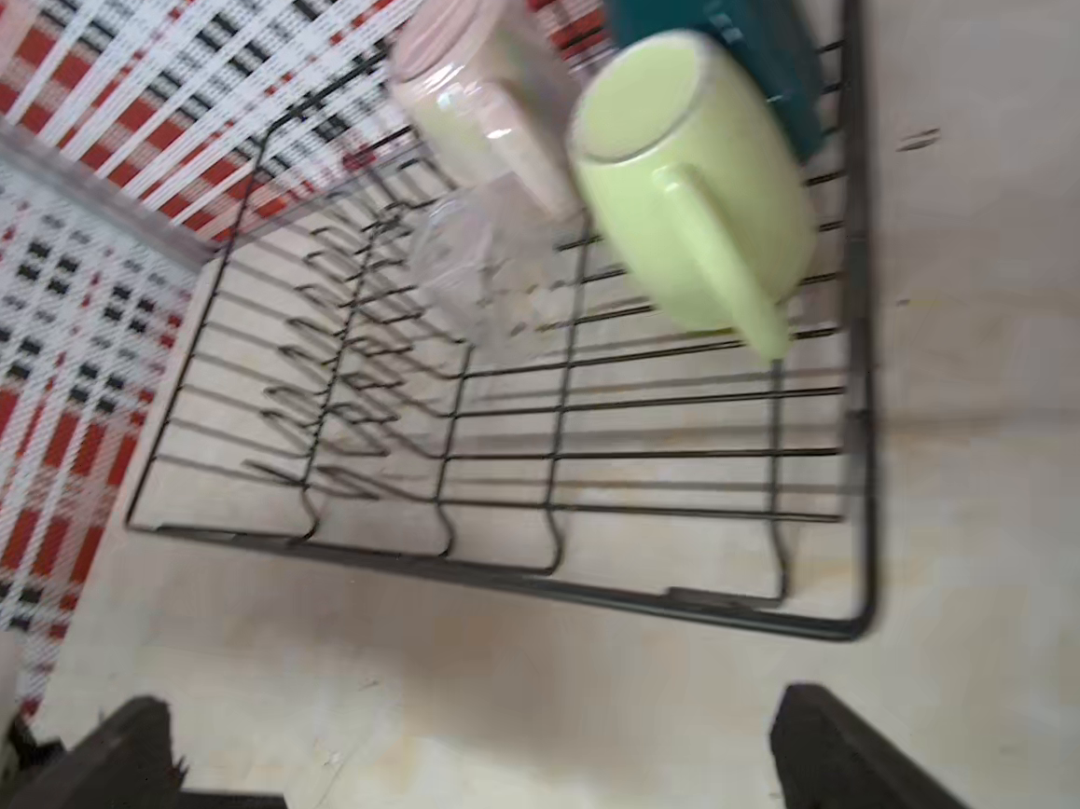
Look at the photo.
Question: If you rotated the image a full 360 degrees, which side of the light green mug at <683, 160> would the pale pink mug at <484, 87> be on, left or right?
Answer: left

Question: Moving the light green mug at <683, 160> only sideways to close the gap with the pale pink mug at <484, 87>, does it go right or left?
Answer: left

